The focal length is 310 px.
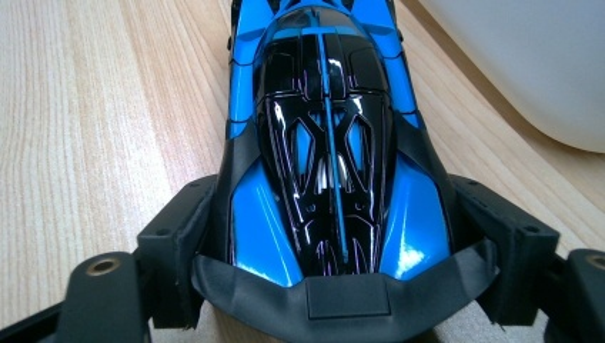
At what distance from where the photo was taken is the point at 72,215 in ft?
0.356

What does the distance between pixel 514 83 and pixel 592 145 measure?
0.036 meters

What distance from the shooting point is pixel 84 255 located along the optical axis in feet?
0.334

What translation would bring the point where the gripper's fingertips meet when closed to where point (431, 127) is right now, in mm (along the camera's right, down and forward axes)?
(44, -24, 14)

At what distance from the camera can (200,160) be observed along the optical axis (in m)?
0.119

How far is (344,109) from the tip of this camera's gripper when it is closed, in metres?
0.041

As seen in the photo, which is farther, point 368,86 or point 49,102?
point 49,102

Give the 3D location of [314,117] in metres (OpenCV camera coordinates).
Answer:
(0.003, -0.013, 0.077)

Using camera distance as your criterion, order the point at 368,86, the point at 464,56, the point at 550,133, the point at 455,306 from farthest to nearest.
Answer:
1. the point at 464,56
2. the point at 550,133
3. the point at 368,86
4. the point at 455,306

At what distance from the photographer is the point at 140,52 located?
0.486ft

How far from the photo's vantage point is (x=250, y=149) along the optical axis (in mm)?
79

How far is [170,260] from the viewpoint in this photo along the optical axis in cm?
6.3

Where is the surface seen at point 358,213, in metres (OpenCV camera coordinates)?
(0.013, 0.010, 0.071)

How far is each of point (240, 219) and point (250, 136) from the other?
22mm

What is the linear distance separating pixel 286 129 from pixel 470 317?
7.8 centimetres

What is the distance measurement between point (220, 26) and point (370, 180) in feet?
0.414

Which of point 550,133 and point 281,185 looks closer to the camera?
point 281,185

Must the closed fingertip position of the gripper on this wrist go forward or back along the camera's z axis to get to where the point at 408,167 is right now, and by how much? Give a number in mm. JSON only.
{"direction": "back", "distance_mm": 35}

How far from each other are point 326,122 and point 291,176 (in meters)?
0.016

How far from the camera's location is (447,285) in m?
0.061

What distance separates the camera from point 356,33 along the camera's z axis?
9.0 cm

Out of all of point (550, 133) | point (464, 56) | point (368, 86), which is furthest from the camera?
point (464, 56)

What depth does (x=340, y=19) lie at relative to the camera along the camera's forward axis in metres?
0.093

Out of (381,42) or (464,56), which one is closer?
(381,42)

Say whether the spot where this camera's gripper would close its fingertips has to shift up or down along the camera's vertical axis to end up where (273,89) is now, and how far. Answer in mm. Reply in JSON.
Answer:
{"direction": "up", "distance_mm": 28}

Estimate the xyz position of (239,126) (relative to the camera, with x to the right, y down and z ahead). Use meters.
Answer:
(-0.017, -0.012, 0.085)

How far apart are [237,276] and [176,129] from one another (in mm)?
84
